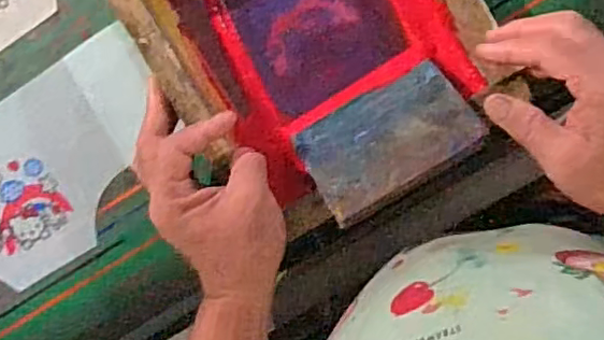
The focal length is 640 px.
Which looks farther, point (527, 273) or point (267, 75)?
point (267, 75)

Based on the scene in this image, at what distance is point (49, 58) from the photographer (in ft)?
1.839

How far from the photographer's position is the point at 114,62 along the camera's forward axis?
1.827ft

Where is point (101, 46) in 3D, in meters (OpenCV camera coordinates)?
(-0.174, -0.107, 0.555)

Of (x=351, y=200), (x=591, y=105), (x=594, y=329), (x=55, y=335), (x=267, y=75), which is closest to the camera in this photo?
(x=594, y=329)

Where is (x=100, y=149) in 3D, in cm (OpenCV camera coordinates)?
(-17.6, -1.8, 55.9)

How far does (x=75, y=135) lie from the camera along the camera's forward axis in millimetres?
558

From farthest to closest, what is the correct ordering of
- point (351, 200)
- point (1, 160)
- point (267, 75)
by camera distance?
point (1, 160)
point (267, 75)
point (351, 200)

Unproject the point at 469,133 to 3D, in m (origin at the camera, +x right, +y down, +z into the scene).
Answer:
(0.116, -0.025, 0.445)

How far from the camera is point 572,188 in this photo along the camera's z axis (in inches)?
15.69

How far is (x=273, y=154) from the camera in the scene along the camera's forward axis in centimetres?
52.7

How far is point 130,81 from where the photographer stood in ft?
1.837

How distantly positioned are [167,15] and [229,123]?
11.6 cm

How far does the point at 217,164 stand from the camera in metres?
0.468

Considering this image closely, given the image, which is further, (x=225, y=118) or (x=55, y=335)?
(x=55, y=335)

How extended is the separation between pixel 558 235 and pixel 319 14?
24.8 cm

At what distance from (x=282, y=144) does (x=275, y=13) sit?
105 mm

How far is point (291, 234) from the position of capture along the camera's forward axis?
1.617ft

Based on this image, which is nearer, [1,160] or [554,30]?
[554,30]

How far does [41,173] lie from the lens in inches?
22.34

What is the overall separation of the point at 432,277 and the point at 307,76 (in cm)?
19.5

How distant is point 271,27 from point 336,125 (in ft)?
0.315

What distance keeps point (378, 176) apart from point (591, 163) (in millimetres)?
139
